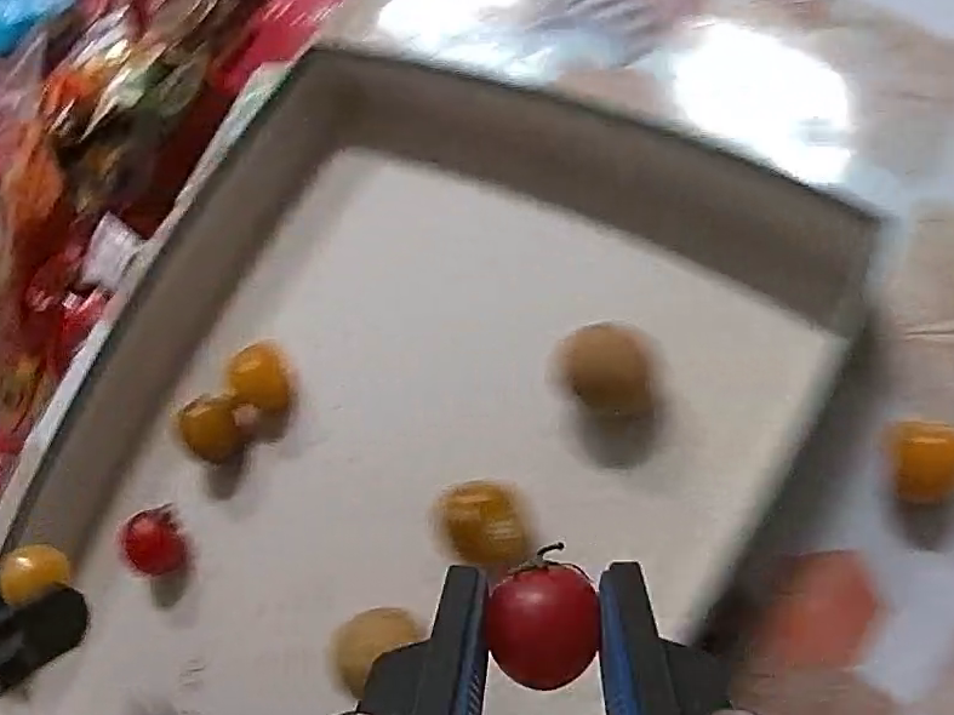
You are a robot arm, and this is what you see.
Operator: If the tan speckled fruit seen at column 606, row 371 tows the small orange seen at column 930, row 453 behind it, which way is the pair heading in the image, left or right?
Robot: Left.
Operator: If tape were laid horizontally from the left edge of the picture, which would it reach only using more tape, the tan speckled fruit seen at column 606, row 371 or the small orange seen at column 930, row 453?
Robot: The small orange.
